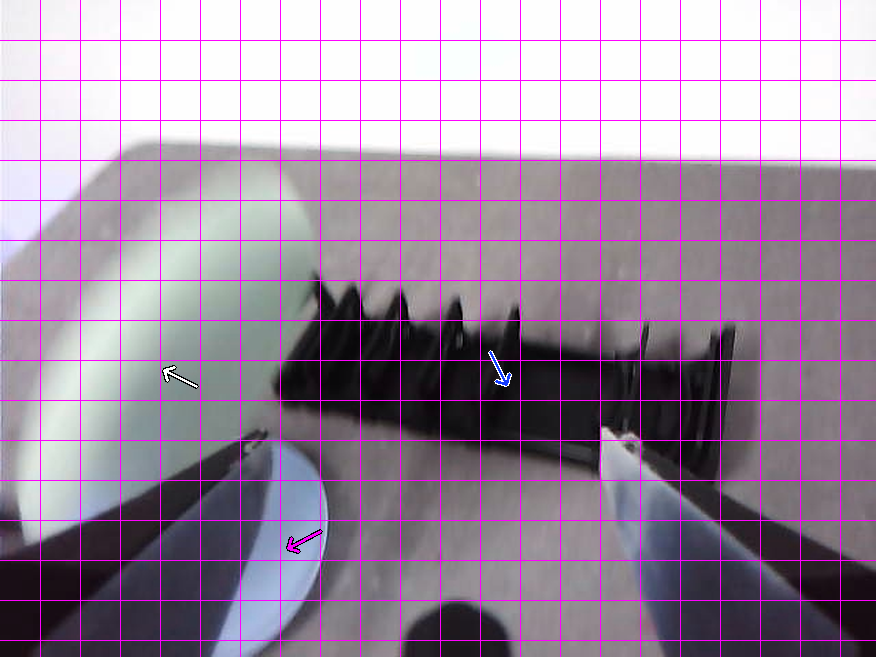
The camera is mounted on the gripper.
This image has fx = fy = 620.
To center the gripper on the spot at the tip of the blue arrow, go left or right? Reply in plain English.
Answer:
Right.
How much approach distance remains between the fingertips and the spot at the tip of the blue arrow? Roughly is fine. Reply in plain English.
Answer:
Approx. 40cm.
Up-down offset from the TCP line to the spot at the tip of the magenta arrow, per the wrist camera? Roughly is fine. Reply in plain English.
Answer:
Go 29cm down.
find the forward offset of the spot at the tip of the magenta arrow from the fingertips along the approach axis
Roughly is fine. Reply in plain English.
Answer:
About 30cm, forward only.
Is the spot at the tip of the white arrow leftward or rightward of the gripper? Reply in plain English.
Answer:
Left, as far as I can tell.
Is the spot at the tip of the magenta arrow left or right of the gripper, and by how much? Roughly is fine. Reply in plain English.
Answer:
My estimate is 13cm to the left.
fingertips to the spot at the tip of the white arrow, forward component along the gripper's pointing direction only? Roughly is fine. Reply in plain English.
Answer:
17cm more.
